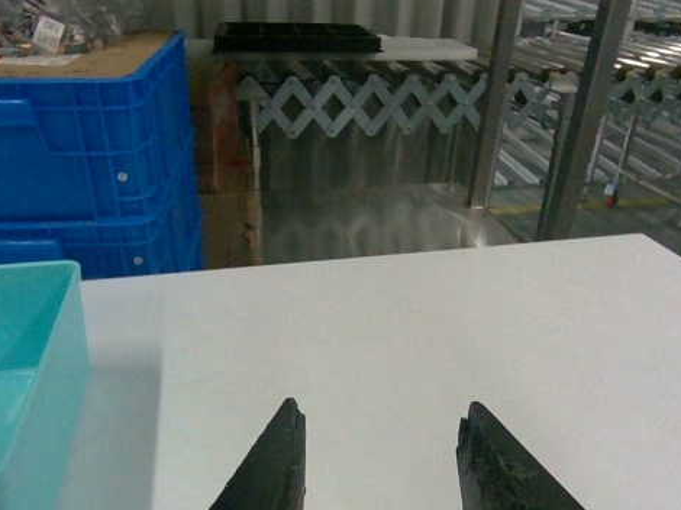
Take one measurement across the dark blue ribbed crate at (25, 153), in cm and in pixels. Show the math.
True size ≈ 15.7 cm
Opposite edges: (16, 79), (34, 221)
Size in the image = √((34 − 16)² + (221 − 79)²) = 143 px
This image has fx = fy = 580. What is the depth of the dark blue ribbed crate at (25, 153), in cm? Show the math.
Depth = focal length × true size ÷ size in the image = 580 × 15.7 ÷ 143 = 63.7 cm
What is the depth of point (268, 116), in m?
1.547
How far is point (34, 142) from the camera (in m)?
0.619
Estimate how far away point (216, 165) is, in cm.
109.2
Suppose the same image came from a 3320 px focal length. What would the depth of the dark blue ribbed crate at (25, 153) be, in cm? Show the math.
Depth = focal length × true size ÷ size in the image = 3320 × 15.7 ÷ 143 = 364.5 cm
